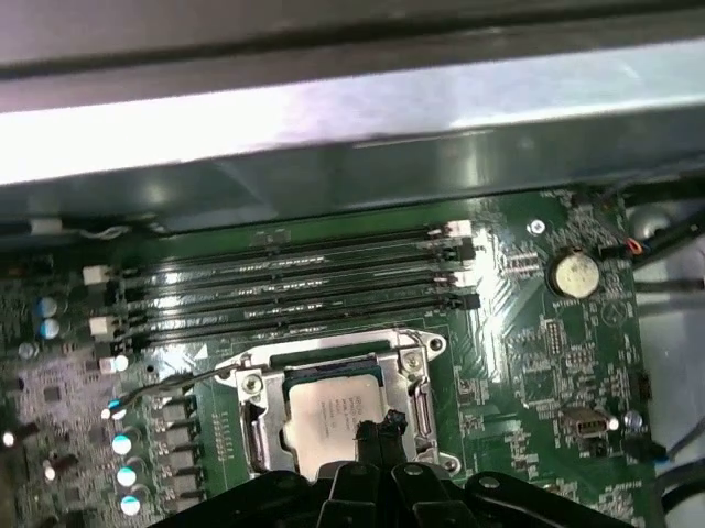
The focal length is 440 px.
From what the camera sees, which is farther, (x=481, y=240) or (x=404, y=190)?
(x=481, y=240)

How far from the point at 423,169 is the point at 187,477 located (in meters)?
0.161

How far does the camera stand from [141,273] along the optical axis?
0.615 ft

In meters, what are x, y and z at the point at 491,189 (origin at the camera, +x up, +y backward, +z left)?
(0.035, -0.188, -0.061)

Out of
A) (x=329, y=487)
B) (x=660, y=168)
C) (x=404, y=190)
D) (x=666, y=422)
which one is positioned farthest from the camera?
(x=666, y=422)

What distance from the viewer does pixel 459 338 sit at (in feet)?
0.647

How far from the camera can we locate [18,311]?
0.616 ft

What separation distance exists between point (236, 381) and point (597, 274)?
167 millimetres

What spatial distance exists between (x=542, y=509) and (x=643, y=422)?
14.8 cm

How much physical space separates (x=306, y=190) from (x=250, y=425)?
11.2 cm

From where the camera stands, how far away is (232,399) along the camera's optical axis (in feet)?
0.631

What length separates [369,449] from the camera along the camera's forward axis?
5.27 inches

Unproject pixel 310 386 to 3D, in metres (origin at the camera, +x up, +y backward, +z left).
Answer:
(-0.050, -0.186, 0.017)

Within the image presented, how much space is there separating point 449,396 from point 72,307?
172 millimetres

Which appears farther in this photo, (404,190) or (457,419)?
(457,419)

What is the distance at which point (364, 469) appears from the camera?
0.366 feet

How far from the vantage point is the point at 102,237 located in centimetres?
17.0

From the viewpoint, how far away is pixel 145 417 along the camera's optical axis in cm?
19.1

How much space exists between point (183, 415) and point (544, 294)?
169 millimetres

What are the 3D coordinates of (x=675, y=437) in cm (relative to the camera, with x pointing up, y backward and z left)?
(-8.4, -21.7, -16.3)

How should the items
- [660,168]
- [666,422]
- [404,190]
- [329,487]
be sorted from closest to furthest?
[329,487]
[404,190]
[660,168]
[666,422]

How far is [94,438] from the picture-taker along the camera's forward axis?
0.623ft
